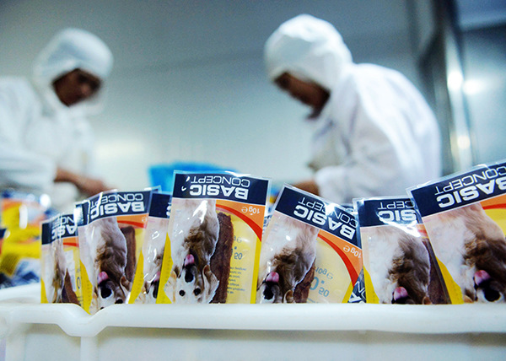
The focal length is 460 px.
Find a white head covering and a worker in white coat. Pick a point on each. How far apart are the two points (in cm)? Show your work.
White head covering: at (307, 51), depth: about 124.1 cm
Worker in white coat: at (352, 115), depth: about 118.1 cm
Offset in the image plane: about 21.1 cm
Depth offset = 124.1 - 118.1 = 6.0 cm
Straight-line distance = sqrt(offset in the image plane^2 + depth offset^2) = sqrt(21.1^2 + 6.0^2) = 21.9 cm
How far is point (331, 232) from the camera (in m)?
0.58
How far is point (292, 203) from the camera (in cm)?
58.2
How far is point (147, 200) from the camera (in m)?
0.61
